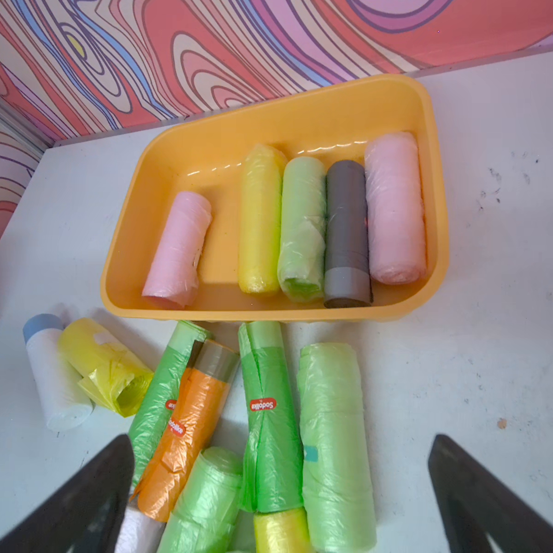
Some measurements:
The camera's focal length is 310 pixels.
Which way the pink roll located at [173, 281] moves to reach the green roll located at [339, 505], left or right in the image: right.
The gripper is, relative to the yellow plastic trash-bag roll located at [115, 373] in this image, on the right.
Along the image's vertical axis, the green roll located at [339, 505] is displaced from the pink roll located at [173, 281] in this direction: down.
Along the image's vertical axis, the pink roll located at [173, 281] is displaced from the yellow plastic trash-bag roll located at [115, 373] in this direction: up.
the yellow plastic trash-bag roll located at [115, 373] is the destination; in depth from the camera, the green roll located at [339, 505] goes farther
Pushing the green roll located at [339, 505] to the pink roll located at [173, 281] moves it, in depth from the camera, farther
